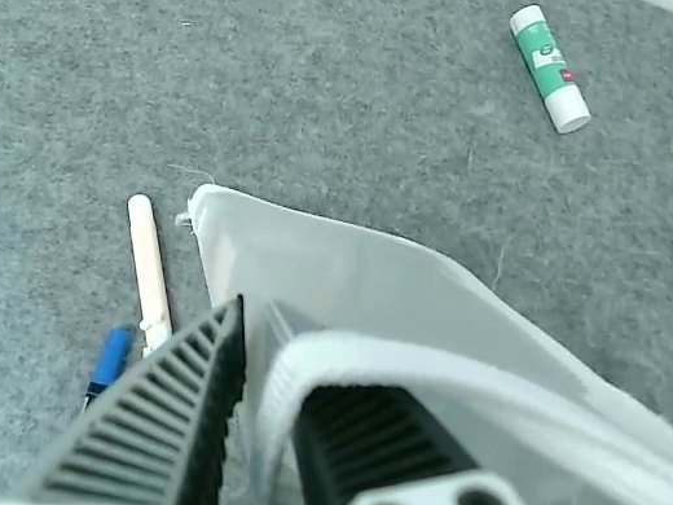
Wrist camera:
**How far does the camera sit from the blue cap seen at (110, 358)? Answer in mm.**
295 millimeters

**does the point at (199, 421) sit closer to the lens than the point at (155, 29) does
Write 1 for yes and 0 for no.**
1

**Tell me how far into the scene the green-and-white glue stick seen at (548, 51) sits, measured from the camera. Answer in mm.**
423 millimeters

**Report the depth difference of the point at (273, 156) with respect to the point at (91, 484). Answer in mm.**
278 millimeters

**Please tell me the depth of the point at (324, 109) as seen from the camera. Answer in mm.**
375 millimeters

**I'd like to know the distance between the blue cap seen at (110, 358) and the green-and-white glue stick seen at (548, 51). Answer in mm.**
354 millimeters

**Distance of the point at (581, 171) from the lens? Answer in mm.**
408 millimeters

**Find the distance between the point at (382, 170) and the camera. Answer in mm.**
370 millimeters

